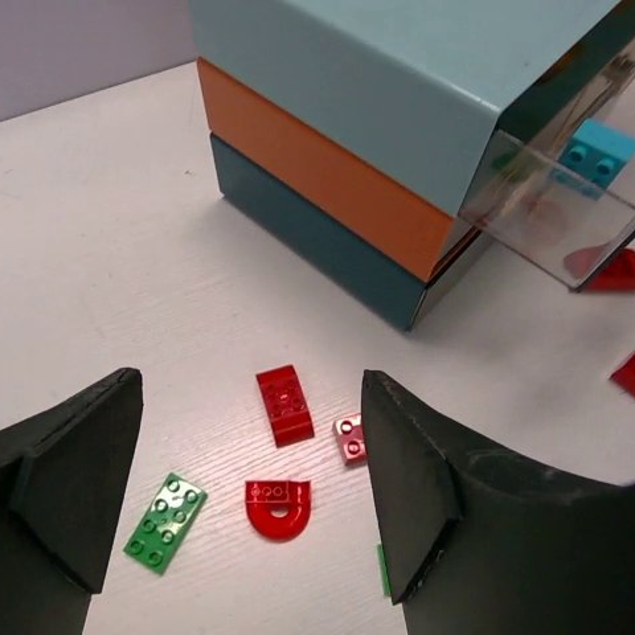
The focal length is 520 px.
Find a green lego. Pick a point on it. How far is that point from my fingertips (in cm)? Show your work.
Where the fingertips would meet: at (249, 381), depth ~ 14.9 cm
Green lego: at (162, 529), depth ~ 37.3 cm
Ahead = object depth - fingertip depth = 37.3 - 14.9 = 22.4 cm
Right of the fingertips ~ -7.1 cm
Down from the fingertips ~ 13.3 cm
Straight-line distance = sqrt(ahead**2 + right**2 + down**2) = sqrt(22.4**2 + (-7.1)**2 + 13.3**2) = 27.0 cm
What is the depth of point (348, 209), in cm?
37.3
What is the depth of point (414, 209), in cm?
32.1
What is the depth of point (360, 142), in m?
0.317
